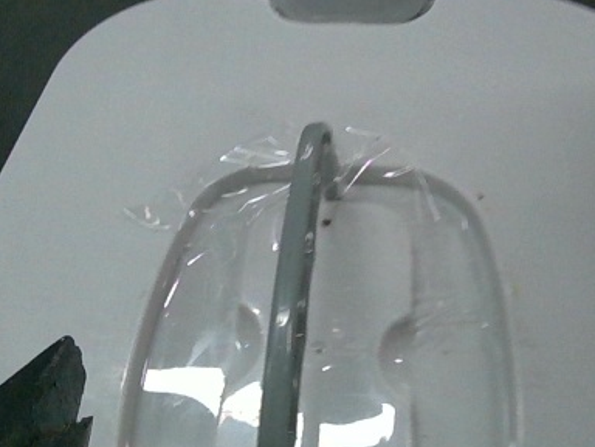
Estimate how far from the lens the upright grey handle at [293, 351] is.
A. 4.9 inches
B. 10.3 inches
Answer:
A. 4.9 inches
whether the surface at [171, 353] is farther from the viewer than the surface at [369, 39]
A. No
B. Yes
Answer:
A. No
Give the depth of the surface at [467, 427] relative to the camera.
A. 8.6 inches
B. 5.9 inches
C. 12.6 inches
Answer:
B. 5.9 inches
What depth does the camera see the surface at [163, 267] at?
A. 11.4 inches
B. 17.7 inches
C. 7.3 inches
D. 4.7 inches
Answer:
C. 7.3 inches
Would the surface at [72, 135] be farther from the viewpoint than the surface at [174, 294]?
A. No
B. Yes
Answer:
B. Yes
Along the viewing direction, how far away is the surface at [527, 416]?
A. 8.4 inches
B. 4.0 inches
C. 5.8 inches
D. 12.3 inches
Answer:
C. 5.8 inches
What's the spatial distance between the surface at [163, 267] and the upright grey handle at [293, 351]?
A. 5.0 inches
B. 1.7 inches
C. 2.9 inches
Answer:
C. 2.9 inches
